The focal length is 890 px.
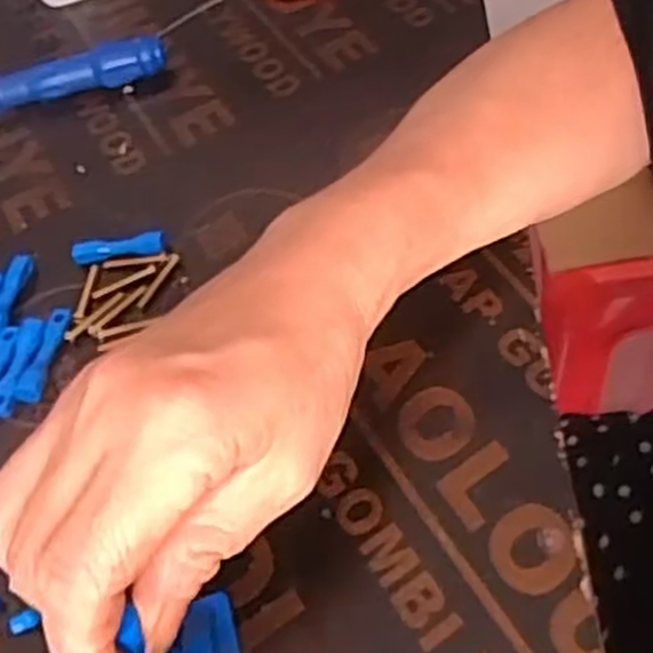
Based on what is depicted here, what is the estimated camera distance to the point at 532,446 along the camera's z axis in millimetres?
319

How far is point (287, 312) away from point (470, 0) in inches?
10.32

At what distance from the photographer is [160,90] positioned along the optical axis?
45.0 centimetres

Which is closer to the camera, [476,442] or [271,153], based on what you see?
[476,442]

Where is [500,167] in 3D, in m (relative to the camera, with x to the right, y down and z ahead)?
(0.065, -0.059, 0.322)

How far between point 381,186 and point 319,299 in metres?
0.050

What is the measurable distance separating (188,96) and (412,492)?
0.768 feet

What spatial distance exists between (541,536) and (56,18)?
0.379 m

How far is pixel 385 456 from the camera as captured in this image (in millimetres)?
326

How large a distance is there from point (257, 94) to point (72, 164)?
92 millimetres

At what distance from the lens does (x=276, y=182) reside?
16.02 inches

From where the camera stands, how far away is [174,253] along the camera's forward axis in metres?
0.388

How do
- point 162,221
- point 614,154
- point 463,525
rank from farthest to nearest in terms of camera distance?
point 162,221, point 614,154, point 463,525

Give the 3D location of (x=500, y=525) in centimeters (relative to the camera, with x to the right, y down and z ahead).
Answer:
(5.9, 6.5, 30.8)

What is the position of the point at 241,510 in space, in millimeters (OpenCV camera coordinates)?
(-22, 49, 265)

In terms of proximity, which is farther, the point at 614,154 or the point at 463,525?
the point at 614,154

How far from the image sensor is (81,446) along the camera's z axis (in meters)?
0.248

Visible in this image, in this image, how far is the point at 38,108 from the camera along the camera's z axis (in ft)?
1.480

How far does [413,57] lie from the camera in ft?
1.425

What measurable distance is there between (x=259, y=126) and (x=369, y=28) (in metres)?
0.085

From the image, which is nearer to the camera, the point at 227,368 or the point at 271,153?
the point at 227,368

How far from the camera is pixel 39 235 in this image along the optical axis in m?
0.405

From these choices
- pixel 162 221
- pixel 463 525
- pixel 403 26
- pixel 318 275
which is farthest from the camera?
pixel 403 26
